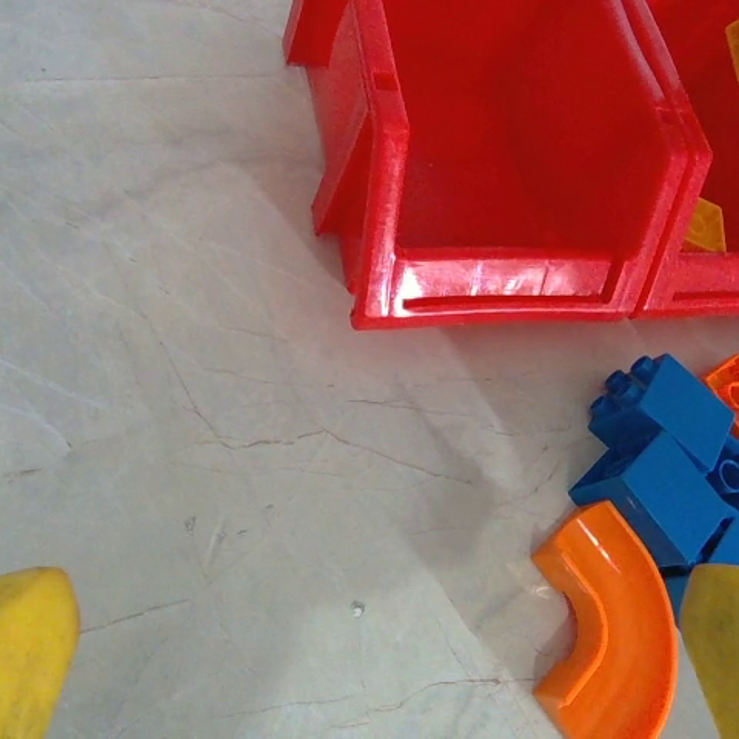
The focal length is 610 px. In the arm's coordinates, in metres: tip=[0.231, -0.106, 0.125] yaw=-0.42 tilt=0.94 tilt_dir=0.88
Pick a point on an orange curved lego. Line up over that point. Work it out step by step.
Orange curved lego: at (613, 688)
Where the gripper would land: (252, 627)
Error right in the picture ~ 0.120 m
Error up in the picture ~ -0.019 m
Picture right, in the arm's axes = (cos(yaw), sin(yaw)) = (cos(-0.42), sin(-0.42)) = (0.913, -0.408)
Picture up, in the arm's axes = (-sin(yaw), cos(yaw)) = (0.408, 0.913)
Move = error right * picture right + error up * picture up = 0.120 * (0.913, -0.408) + (-0.019) * (0.408, 0.913) = (0.102, -0.066) m
Goal = tip + move = (0.231, -0.106) + (0.102, -0.066) = (0.333, -0.172) m
Length of the move = sqrt(0.102**2 + (-0.066)**2) = 0.121 m
Lined up to begin with (within 0.02 m)? 0.121 >= 0.02, so no
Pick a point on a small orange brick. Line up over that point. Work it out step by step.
Small orange brick: at (736, 384)
Where the gripper would land: (252, 627)
Error right in the picture ~ 0.211 m
Error up in the picture ~ 0.104 m
Picture right, in the arm's axes = (cos(yaw), sin(yaw)) = (cos(-0.42), sin(-0.42)) = (0.913, -0.408)
Picture up, in the arm's axes = (-sin(yaw), cos(yaw)) = (0.408, 0.913)
Move = error right * picture right + error up * picture up = 0.211 * (0.913, -0.408) + 0.104 * (0.408, 0.913) = (0.235, 0.009) m
Goal = tip + move = (0.231, -0.106) + (0.235, 0.009) = (0.466, -0.097) m
Length of the move = sqrt(0.235**2 + 0.009**2) = 0.235 m
Lined up to begin with (within 0.02 m)? 0.235 >= 0.02, so no
